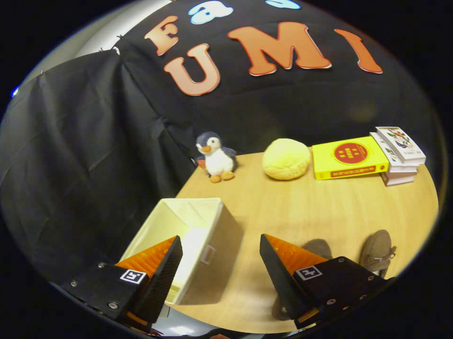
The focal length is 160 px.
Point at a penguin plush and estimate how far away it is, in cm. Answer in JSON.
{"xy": [217, 156], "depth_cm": 62.3}
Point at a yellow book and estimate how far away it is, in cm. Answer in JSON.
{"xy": [349, 160], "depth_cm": 37.1}
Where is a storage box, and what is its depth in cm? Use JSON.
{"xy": [189, 235], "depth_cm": 45.3}
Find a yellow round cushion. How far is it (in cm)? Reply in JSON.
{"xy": [287, 159], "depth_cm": 45.5}
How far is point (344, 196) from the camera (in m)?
0.342
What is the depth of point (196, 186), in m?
0.692
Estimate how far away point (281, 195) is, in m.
0.461
